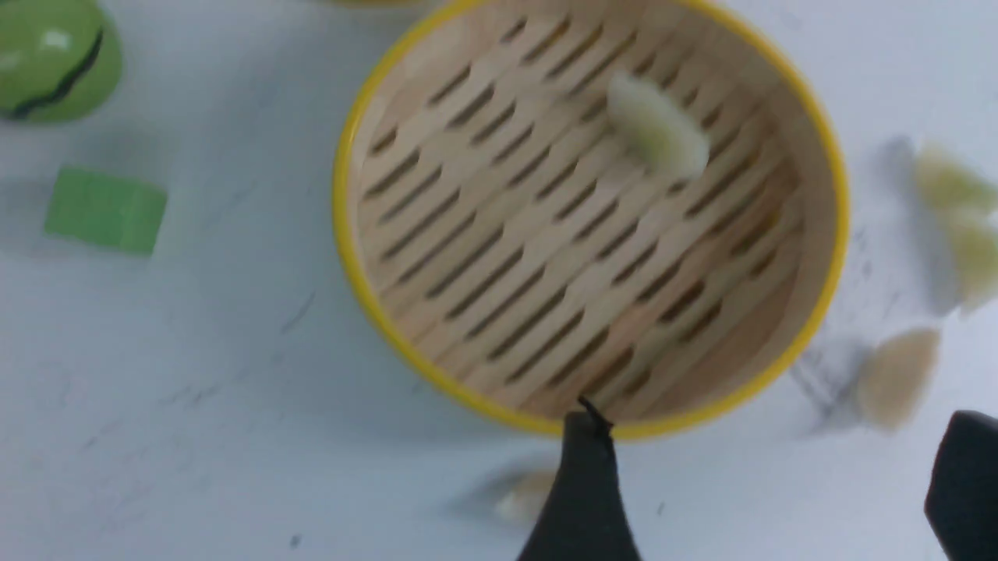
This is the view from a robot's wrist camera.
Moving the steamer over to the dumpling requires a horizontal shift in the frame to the right.
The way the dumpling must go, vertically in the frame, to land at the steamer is down.
